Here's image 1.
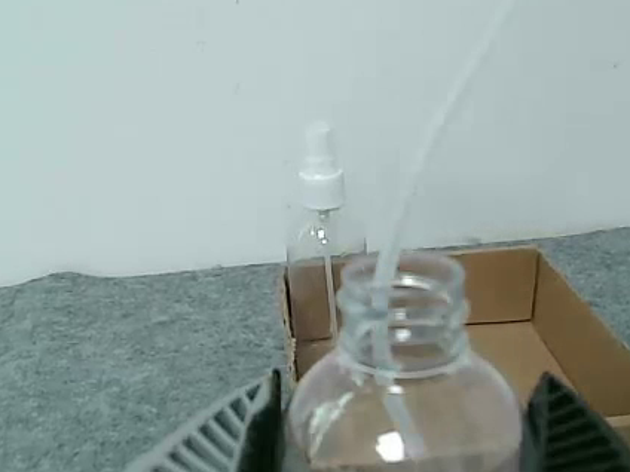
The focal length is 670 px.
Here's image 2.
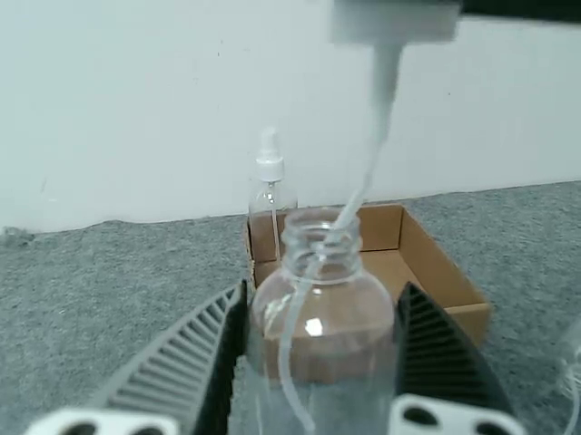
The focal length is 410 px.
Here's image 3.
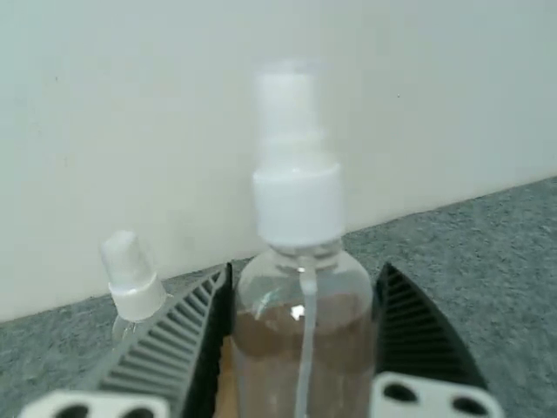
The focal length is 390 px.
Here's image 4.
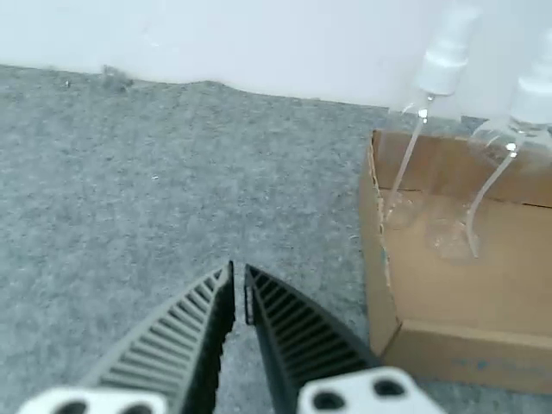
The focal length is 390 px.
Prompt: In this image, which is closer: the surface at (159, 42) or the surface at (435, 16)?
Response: Closer: the surface at (435, 16)

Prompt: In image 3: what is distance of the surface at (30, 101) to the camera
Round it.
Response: 27 cm, roughly.

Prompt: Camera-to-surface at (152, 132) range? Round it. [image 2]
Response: Depth: 55 cm.

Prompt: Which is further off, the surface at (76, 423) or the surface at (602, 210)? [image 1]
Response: The surface at (602, 210).

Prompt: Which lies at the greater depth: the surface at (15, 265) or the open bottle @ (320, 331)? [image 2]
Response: That's the surface at (15, 265).

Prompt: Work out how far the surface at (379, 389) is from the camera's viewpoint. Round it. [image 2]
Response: Depth: 11 cm.

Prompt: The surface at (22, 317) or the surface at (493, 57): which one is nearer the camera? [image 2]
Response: The closer one is the surface at (22, 317).

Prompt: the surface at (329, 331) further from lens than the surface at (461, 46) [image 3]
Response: no

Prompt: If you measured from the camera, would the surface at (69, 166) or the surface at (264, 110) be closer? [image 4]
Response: the surface at (69, 166)

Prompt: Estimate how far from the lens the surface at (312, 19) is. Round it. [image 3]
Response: That's 30 cm.

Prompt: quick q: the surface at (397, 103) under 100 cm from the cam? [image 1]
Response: yes

